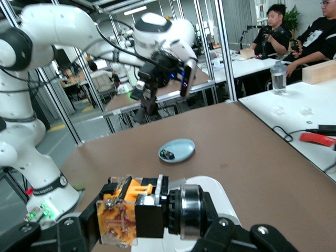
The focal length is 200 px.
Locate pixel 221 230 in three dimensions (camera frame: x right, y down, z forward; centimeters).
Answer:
(2.7, 5.4, 10.4)

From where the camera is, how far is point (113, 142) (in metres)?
1.34

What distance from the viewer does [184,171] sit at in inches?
33.98

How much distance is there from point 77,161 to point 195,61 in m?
1.02

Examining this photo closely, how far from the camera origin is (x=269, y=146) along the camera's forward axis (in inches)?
33.84

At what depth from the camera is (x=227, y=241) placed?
9.6cm

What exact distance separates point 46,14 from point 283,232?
0.83 m

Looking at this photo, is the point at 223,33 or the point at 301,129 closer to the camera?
the point at 301,129

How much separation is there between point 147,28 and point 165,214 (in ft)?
1.57

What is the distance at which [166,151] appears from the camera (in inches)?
39.74

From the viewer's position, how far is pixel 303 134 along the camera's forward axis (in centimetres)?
84.7

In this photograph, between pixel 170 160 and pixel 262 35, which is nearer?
pixel 170 160

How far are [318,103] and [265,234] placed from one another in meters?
1.22

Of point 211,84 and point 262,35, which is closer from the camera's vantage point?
point 211,84

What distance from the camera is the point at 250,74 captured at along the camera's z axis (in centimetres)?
202.5

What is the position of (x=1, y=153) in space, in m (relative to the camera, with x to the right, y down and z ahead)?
(-0.522, 0.083, 0.627)

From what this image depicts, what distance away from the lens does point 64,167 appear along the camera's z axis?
1.21 metres

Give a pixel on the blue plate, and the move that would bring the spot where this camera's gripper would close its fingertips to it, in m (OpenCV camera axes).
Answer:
[177,150], offset (0.050, 0.058, 0.852)

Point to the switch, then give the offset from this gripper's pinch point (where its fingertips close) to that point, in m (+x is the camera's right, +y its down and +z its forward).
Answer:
(137, 210), offset (-0.008, -0.009, -0.042)
